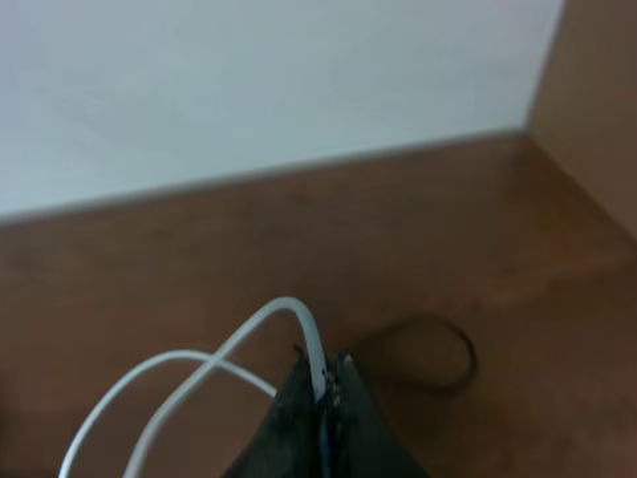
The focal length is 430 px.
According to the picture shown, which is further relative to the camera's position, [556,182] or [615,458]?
[556,182]

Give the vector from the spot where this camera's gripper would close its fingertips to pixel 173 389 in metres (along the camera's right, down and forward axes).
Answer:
(-0.169, 0.142, 0.406)

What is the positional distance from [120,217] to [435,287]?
51.4 centimetres

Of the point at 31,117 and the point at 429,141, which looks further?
the point at 429,141

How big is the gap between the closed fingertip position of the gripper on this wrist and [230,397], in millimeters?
437

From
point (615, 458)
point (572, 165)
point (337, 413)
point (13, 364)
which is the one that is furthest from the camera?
point (572, 165)

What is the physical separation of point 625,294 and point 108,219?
78.0 cm

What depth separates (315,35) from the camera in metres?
0.605

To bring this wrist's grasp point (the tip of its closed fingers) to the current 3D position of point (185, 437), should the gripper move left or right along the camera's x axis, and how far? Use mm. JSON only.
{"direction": "left", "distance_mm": 143}

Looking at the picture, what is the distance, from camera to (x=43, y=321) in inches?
22.37

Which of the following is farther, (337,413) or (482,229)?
(482,229)

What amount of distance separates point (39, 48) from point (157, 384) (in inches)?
17.46

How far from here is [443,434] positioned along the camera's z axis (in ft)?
1.508

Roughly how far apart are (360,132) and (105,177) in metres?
0.424

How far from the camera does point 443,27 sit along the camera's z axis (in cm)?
64.3

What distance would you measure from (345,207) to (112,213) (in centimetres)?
39.1

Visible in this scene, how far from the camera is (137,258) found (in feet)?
2.116

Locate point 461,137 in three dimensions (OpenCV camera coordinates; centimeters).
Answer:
(26.5, -18.8, 79.9)

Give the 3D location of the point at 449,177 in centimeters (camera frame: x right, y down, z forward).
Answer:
(23.0, -10.9, 76.1)

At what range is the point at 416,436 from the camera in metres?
0.460

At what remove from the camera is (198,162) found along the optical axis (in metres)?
0.702

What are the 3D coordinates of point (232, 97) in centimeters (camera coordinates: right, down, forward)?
(-12.8, -21.1, 64.0)

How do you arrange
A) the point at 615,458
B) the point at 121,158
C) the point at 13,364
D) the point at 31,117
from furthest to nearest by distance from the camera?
the point at 121,158, the point at 31,117, the point at 13,364, the point at 615,458

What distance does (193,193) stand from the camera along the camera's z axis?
746mm

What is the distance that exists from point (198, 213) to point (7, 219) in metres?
0.307

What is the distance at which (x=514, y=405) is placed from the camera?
480 mm

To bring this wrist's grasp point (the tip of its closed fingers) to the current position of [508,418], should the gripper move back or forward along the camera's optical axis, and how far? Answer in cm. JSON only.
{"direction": "forward", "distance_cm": 37.6}
